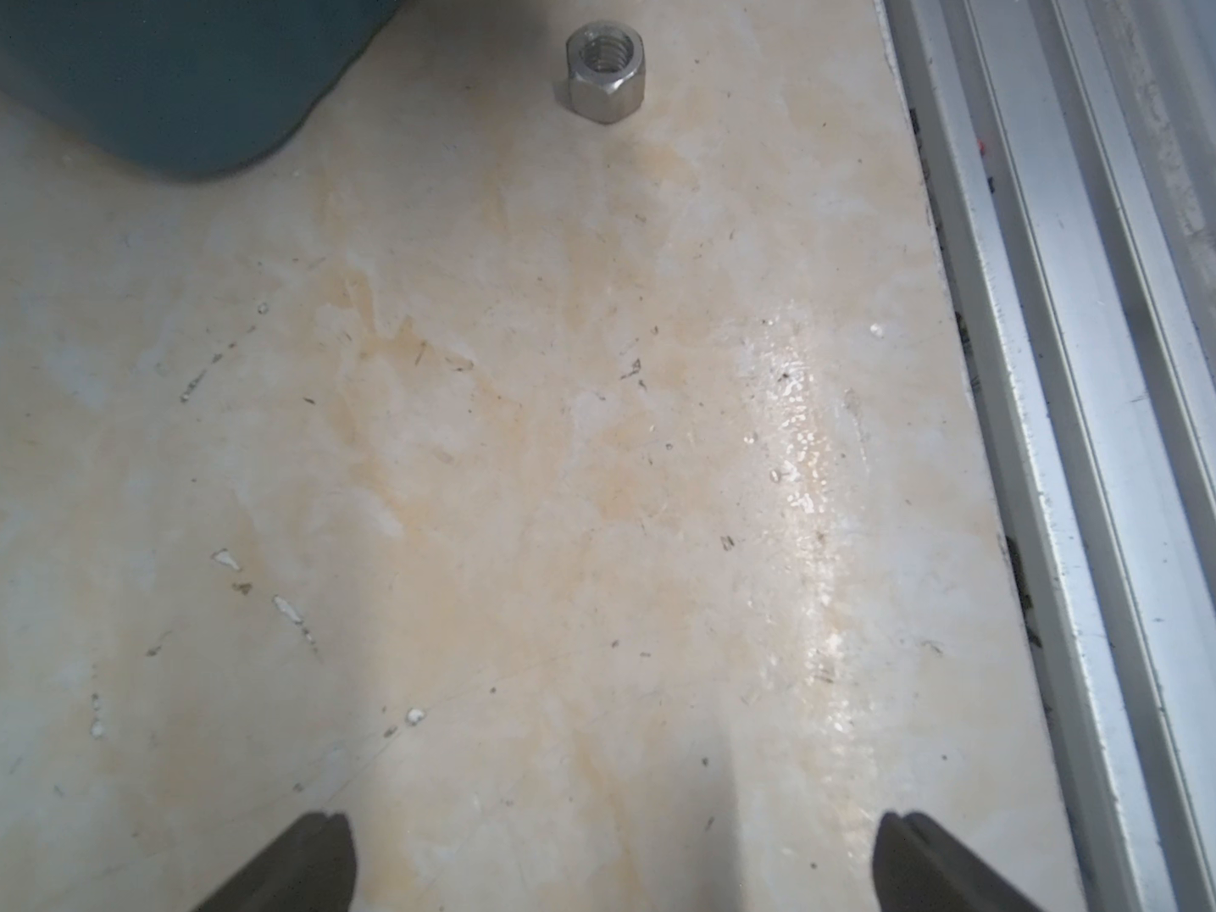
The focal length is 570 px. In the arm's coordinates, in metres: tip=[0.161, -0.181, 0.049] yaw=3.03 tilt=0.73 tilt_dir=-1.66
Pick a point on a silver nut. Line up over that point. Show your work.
Silver nut: at (602, 47)
Spot straight below the gripper: (600, 781)
Offset right in the picture ~ 0.001 m
Offset up in the picture ~ 0.197 m
Picture right, in the arm's axes = (cos(yaw), sin(yaw)) = (cos(3.03), sin(3.03)) = (-0.994, 0.111)
Picture up, in the arm's axes = (-sin(yaw), cos(yaw)) = (-0.111, -0.994)
Move = offset right * picture right + offset up * picture up = 0.001 * (-0.994, 0.111) + 0.197 * (-0.111, -0.994) = (-0.023, -0.196) m
Goal = tip + move = (0.161, -0.181) + (-0.023, -0.196) = (0.138, -0.377) m
Length of the move = sqrt((-0.023)**2 + (-0.196)**2) = 0.197 m
Lined up already (within 0.02 m)? 0.197 >= 0.02, so no
